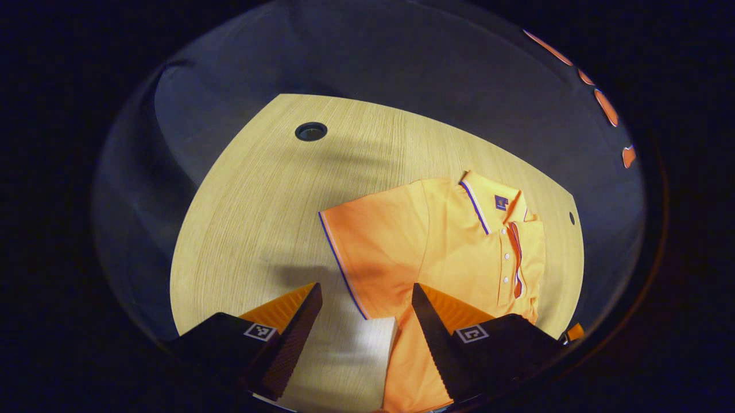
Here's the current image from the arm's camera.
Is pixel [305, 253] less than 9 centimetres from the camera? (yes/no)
no
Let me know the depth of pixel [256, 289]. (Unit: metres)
0.178 metres
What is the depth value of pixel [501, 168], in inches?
13.1 inches
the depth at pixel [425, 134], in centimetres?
32.8 centimetres
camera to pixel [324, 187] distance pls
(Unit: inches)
9.8 inches
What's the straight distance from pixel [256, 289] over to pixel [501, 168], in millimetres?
525 millimetres
